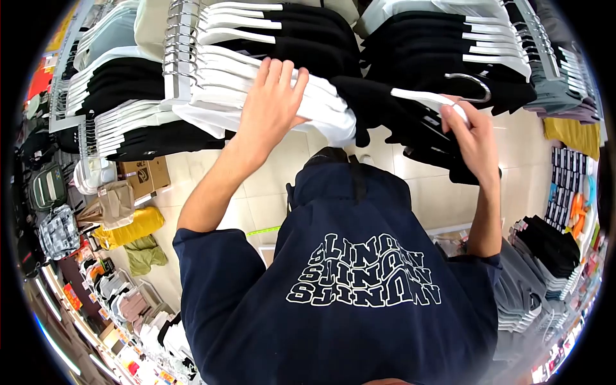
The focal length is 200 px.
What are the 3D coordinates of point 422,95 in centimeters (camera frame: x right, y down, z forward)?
(14.8, -13.1, 21.3)

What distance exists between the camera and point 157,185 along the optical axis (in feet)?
5.257

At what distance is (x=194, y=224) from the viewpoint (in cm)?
27.4

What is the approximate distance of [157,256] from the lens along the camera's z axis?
2.286m

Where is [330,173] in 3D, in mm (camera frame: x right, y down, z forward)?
(42, -44, 477)

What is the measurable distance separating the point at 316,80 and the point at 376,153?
44.23 inches

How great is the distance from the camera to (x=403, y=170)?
134.3 cm

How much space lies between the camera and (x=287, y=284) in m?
0.239

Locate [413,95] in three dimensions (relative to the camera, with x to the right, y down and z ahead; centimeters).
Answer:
(14.1, -13.5, 22.6)

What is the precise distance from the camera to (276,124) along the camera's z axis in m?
0.249

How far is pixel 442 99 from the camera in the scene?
19.0 cm

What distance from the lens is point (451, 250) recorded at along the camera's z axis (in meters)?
1.402

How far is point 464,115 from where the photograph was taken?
7.31 inches

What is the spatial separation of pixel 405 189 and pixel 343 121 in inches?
11.89

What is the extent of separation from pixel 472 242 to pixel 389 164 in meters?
1.116
